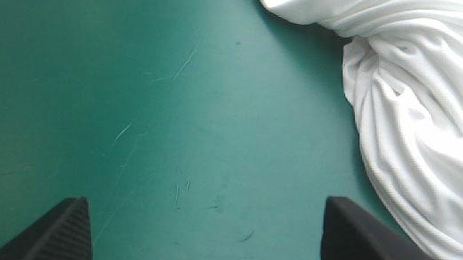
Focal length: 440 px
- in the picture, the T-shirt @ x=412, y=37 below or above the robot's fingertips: Above
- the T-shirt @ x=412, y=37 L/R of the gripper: Right
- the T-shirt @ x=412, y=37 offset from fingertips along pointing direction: 0.161 meters
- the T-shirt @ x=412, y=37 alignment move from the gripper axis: Right by 0.127 meters and up by 0.022 meters
